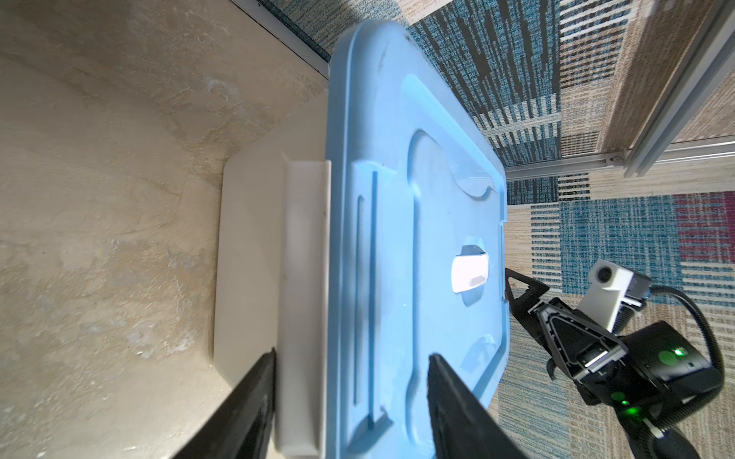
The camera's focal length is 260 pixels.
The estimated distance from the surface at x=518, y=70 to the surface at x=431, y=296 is 16.0 inches.
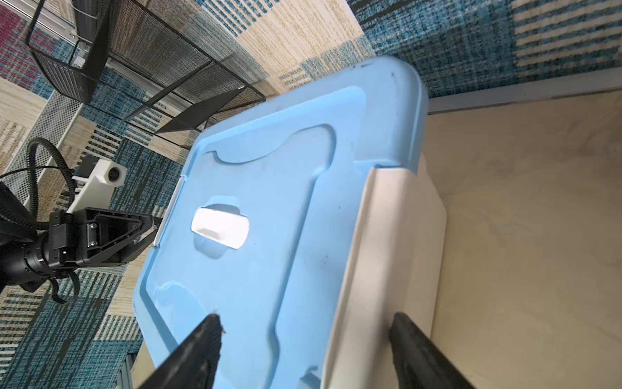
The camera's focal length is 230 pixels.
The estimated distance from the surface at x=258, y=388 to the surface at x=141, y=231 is 10.9 inches.
